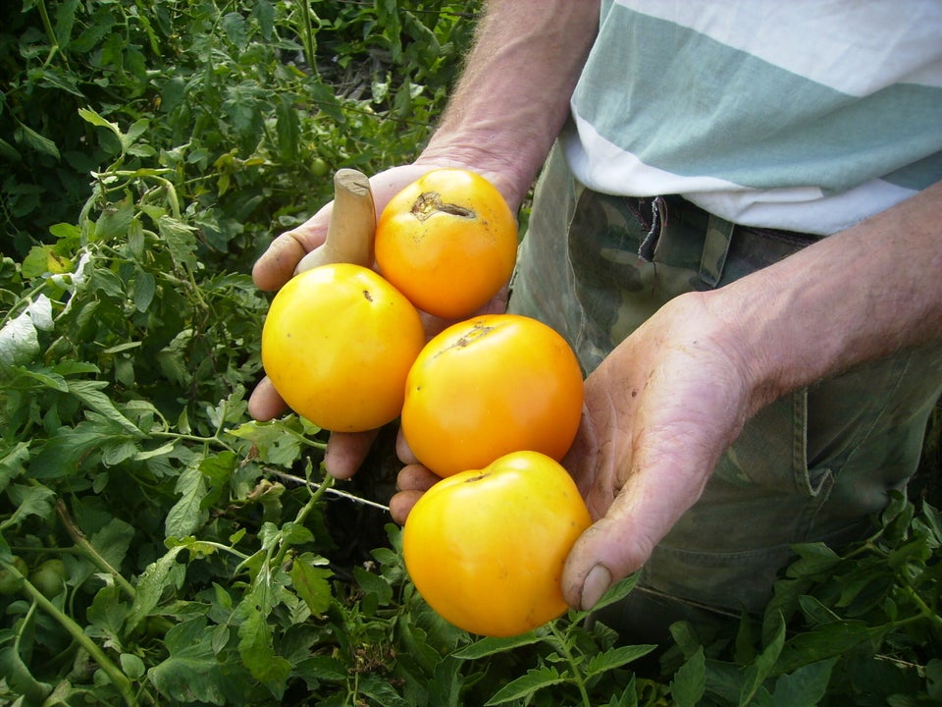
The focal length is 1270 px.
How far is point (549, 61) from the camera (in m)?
0.898
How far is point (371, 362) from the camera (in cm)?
72.0
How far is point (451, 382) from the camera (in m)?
0.691
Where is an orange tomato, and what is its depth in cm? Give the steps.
Pixel: (497, 544)
Edges: (436, 611), (561, 467)
Size in pixels = sqrt((561 - 436)^2 + (611 - 467)^2) = 191 px
Actual size ≈ 9.6 cm
Depth = focal length * actual size / size in pixels = 1270 * 9.6 / 191 = 63.8 cm
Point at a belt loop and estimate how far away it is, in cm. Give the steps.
Pixel: (715, 249)
Edges: (708, 284), (721, 218)
Size in pixels = sqrt((721 - 708)^2 + (284 - 218)^2) = 67 px
Actual size ≈ 4.0 cm
Depth = focal length * actual size / size in pixels = 1270 * 4.0 / 67 = 75.8 cm
